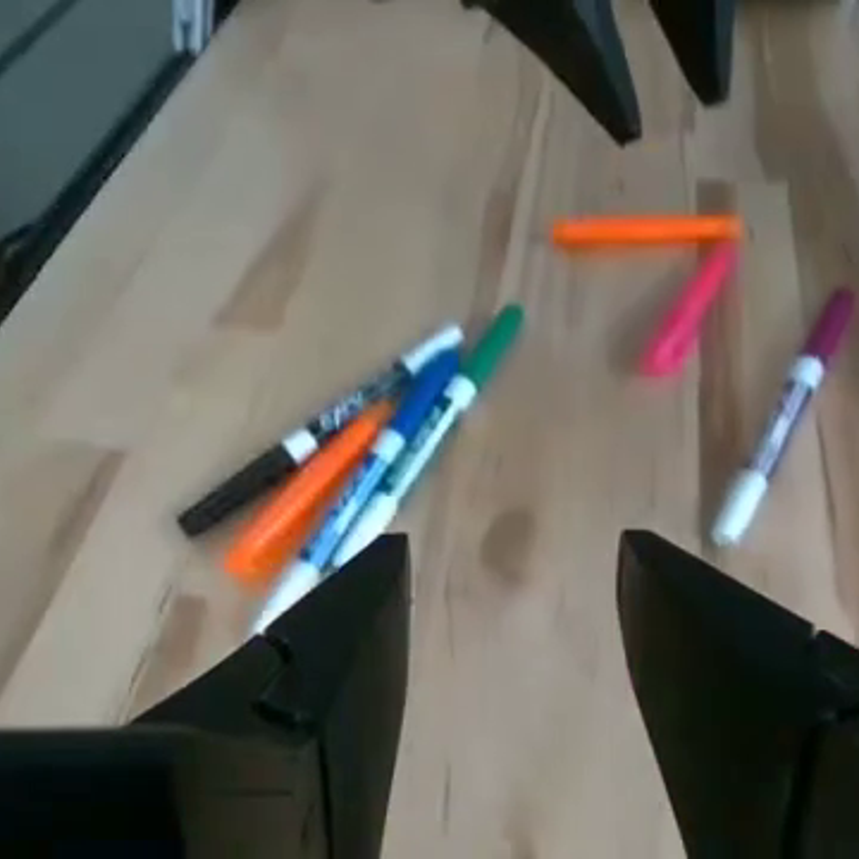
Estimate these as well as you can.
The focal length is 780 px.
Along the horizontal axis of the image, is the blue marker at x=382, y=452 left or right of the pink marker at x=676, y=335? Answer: left
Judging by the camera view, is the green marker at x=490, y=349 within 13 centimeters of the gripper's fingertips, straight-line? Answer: Nope
